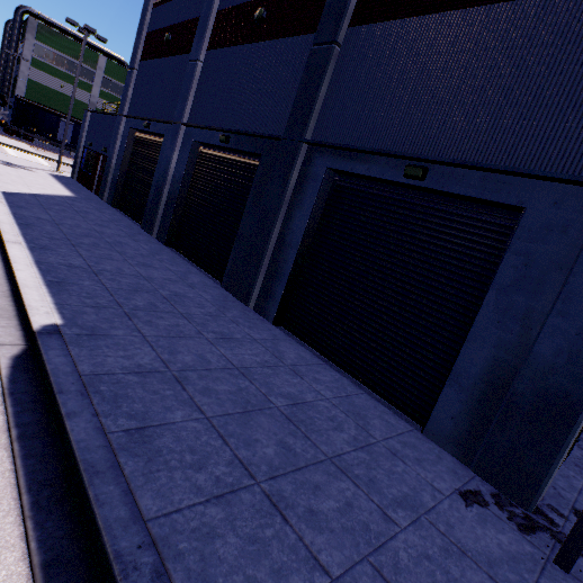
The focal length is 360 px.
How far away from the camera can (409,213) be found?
782cm

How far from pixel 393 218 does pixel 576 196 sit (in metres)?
3.49

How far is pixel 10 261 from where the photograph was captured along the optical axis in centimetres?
809

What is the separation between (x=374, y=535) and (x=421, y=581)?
59 cm

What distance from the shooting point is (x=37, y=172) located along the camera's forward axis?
2404 centimetres

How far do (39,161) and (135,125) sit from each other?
2055cm

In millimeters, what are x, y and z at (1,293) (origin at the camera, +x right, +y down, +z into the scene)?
(-5263, 43, 7007)

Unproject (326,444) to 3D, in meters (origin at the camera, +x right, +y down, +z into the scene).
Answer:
(0.54, 2.25, 5.22)

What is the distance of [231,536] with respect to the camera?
10.9 feet

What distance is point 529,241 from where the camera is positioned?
5.73 metres

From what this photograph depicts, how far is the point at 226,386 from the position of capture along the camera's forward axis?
233 inches

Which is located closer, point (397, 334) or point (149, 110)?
point (397, 334)

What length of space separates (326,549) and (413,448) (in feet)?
9.72

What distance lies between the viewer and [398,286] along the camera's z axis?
25.5 feet

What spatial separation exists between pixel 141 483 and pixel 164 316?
4693mm

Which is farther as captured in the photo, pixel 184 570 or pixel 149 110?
pixel 149 110

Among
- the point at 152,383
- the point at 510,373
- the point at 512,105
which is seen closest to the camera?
the point at 152,383

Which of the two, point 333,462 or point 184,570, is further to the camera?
point 333,462

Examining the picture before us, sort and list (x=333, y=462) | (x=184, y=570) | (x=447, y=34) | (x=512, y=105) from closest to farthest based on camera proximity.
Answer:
(x=184, y=570) → (x=333, y=462) → (x=512, y=105) → (x=447, y=34)

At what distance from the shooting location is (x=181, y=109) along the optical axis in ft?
51.2

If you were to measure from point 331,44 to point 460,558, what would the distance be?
11054 millimetres

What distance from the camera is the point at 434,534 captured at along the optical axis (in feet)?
13.5

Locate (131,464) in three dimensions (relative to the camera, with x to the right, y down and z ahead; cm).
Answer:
(-163, 178, 379)
